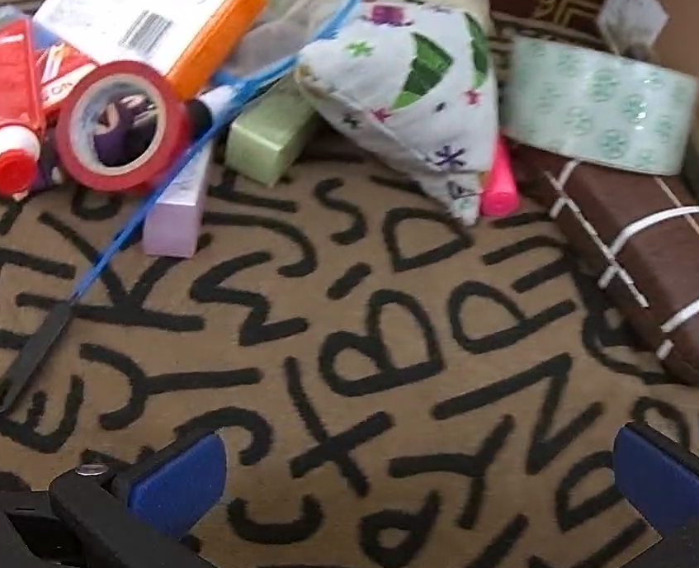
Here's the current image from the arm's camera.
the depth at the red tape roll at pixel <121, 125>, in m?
about 0.21 meters

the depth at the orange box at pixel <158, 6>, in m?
about 0.25 meters

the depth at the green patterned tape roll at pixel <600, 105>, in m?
about 0.23 meters

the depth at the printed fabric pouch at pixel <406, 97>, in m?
about 0.21 meters

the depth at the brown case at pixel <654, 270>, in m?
about 0.22 meters

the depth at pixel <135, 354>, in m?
about 0.19 meters

